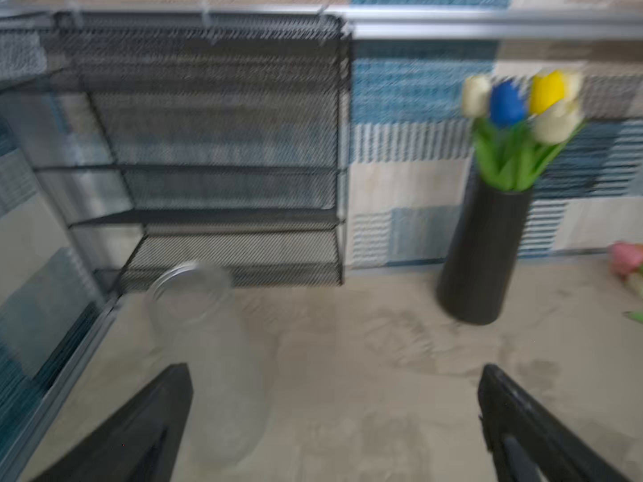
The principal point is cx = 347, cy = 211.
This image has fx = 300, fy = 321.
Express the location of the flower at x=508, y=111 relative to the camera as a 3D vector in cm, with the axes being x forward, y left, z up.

(30.0, -17.6, 8.8)

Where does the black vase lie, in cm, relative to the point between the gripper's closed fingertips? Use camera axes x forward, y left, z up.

(30.1, -20.2, 0.2)

